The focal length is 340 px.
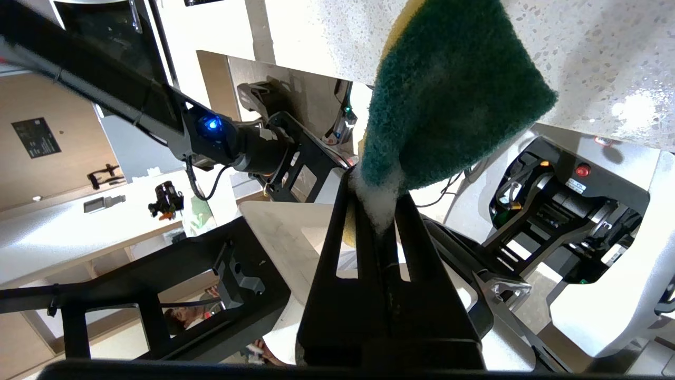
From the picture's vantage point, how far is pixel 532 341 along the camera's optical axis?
349mm

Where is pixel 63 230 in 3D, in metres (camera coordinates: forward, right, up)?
(2.887, -2.361, -0.360)

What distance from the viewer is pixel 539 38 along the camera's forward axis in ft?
0.708

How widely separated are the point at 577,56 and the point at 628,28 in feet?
0.085

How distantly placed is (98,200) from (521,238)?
3422 mm

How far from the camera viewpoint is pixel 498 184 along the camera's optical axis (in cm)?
99.4

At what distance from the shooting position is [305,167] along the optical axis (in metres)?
0.605

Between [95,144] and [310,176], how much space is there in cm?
320.6

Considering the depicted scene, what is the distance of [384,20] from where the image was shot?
322 mm

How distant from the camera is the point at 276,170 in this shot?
2.073 feet

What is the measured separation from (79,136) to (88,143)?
0.090 meters

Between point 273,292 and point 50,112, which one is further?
point 50,112

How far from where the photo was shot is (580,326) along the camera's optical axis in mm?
903

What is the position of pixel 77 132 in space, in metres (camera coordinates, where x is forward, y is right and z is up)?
(2.875, -2.230, 0.486)

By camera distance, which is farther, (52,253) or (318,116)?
(52,253)

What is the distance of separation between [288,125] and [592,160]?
0.679 metres

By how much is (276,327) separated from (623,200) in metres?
0.836

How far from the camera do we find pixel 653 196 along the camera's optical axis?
0.686 m

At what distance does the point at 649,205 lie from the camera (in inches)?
27.46

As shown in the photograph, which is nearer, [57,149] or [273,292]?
[273,292]

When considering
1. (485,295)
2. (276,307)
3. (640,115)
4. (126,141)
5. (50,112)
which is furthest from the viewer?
(50,112)

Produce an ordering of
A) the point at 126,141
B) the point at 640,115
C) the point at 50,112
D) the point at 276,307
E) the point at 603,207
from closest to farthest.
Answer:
the point at 640,115
the point at 276,307
the point at 603,207
the point at 126,141
the point at 50,112

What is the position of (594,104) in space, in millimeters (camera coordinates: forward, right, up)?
(202, 155, 51)
